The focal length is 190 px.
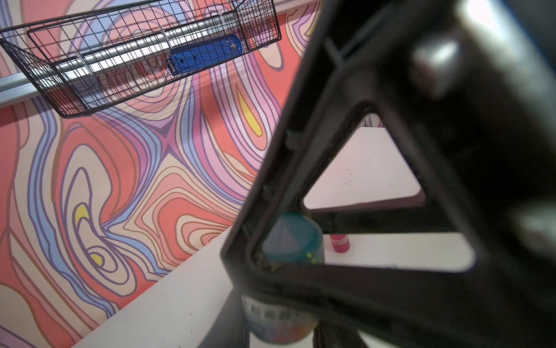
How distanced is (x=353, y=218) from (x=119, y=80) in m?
0.517

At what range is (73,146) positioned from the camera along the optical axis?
39.0 centimetres

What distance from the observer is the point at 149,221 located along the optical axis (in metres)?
0.479

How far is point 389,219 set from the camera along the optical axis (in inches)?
3.19

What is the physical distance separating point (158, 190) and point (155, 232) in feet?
0.327

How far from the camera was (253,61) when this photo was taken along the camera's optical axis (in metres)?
0.549

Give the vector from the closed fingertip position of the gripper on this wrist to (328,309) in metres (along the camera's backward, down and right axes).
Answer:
(0.044, -0.016, 0.013)

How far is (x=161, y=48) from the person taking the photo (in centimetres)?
40.6

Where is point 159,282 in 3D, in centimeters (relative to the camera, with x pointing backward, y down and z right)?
(-49.1, 26.5, -30.2)

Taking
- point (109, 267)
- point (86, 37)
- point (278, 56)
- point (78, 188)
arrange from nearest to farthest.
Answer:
point (86, 37) → point (78, 188) → point (109, 267) → point (278, 56)

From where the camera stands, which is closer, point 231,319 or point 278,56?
point 231,319

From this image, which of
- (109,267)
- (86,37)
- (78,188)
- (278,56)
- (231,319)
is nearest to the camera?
(231,319)

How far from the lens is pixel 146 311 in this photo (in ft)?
1.421

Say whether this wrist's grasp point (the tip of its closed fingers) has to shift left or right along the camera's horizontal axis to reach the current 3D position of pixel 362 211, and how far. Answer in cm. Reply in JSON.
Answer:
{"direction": "right", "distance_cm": 3.6}

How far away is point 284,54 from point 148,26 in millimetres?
346

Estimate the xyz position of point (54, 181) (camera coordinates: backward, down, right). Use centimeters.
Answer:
(-38.4, 2.0, -44.5)

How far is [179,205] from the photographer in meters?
0.509

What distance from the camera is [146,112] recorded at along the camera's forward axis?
17.43 inches

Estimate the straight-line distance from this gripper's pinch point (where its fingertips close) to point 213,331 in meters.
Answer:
0.038

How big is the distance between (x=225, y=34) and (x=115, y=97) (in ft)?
0.891

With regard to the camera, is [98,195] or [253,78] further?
[253,78]

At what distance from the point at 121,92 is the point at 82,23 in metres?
0.119

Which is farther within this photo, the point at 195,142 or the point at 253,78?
the point at 253,78

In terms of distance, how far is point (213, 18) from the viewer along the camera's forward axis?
0.442 m

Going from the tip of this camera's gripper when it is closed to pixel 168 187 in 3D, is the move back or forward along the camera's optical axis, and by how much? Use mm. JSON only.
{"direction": "forward", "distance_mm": 395}

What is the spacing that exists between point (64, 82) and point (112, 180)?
0.620 ft

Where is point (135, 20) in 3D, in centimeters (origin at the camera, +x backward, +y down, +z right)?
(-40.0, -28.9, -29.5)
